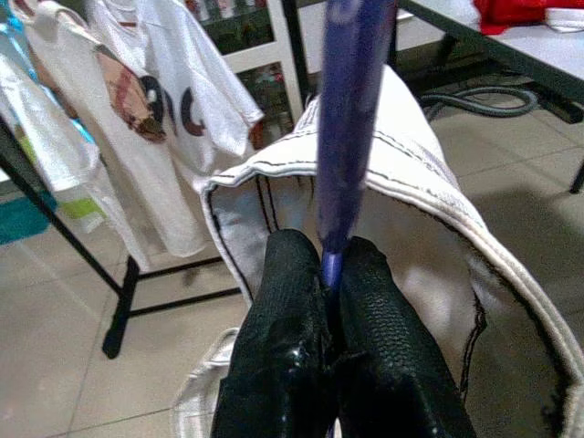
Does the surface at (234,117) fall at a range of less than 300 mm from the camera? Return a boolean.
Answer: False
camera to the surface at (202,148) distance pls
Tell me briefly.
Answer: Maybe 735 mm.
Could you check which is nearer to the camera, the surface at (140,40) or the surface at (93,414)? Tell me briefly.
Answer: Should be the surface at (140,40).
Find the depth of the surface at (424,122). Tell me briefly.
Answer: It's 158 mm away.
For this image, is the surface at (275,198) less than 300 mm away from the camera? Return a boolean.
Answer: True
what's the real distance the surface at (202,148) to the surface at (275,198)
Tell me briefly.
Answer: Just about 651 mm.
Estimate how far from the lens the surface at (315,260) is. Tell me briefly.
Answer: I'd say 78 mm.
